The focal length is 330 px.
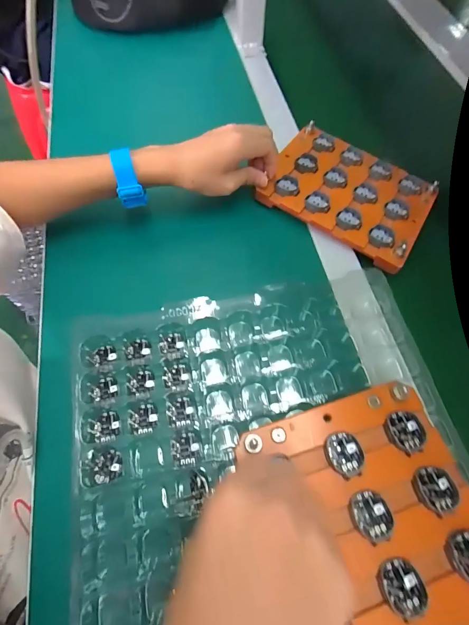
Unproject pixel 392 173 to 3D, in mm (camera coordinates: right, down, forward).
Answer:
(200, -176, 414)

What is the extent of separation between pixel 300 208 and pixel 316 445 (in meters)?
0.26

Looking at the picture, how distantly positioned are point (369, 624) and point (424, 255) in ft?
4.38

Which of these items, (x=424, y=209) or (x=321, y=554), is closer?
(x=321, y=554)

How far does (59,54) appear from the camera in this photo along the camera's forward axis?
0.63 metres

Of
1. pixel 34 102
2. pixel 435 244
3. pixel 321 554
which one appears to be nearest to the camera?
pixel 321 554

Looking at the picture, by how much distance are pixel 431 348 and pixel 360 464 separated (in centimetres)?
126.2

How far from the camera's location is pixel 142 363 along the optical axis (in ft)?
1.01

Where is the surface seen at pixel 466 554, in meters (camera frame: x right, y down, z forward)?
(0.149, 0.155, 0.210)

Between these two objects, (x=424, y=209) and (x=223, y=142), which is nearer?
(x=223, y=142)

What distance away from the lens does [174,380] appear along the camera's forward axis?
0.993ft

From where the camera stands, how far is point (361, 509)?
0.22 m

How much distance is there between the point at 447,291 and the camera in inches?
49.55

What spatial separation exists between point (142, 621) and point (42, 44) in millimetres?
1161

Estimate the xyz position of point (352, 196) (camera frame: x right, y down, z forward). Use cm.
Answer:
(14.1, -13.9, 39.1)

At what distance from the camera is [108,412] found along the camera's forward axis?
11.30 inches

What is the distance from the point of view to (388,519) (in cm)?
22.0

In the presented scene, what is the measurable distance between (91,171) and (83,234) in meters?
0.09

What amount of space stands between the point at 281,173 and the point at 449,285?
3.732 ft

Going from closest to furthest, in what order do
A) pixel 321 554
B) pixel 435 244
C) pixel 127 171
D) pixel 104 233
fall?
pixel 321 554
pixel 127 171
pixel 104 233
pixel 435 244

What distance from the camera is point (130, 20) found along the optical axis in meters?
0.56

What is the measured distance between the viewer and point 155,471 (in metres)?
0.27

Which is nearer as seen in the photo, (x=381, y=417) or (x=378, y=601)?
(x=378, y=601)
